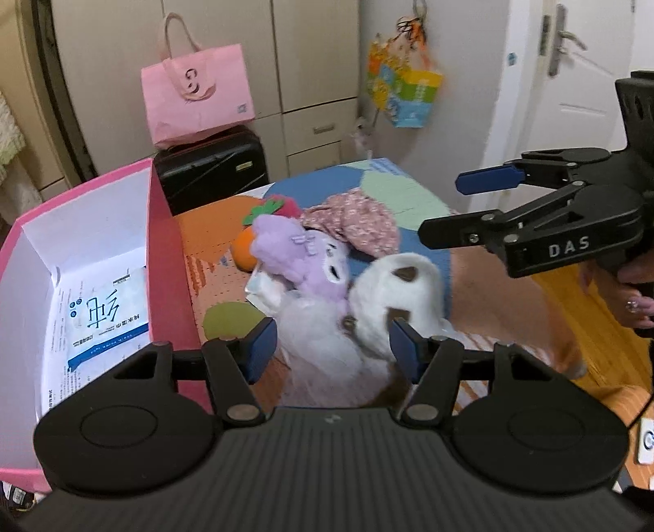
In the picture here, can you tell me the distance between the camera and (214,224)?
14.37 inches

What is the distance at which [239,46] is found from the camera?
28.91 inches

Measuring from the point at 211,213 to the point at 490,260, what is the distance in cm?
35.1

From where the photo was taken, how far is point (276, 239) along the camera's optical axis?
0.763 ft

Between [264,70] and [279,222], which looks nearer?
[279,222]

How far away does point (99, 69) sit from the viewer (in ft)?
1.93

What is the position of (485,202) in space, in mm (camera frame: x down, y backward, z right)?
(-156, -859, 484)

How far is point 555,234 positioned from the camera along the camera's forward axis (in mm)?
104

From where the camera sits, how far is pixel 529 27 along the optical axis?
1.562ft

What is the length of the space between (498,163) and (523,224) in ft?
2.56

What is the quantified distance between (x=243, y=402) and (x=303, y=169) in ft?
4.15

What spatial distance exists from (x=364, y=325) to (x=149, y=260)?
15.5 centimetres

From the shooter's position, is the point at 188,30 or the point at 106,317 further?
the point at 188,30

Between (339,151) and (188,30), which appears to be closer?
(188,30)

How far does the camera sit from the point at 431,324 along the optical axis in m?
0.21

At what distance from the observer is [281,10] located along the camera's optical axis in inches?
30.38

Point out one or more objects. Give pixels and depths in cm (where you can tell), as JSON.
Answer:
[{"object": "pink box", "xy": [162, 228]}, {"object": "purple plush", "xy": [305, 253], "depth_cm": 24.6}, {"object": "colourful bag", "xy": [403, 87], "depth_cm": 75.6}, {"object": "white door", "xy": [572, 73]}, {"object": "pink floral cloth", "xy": [356, 222], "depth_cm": 29.0}, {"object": "orange plush", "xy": [241, 249], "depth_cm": 29.0}]

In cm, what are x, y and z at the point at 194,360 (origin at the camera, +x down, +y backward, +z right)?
(3.5, -8.8, -4.4)
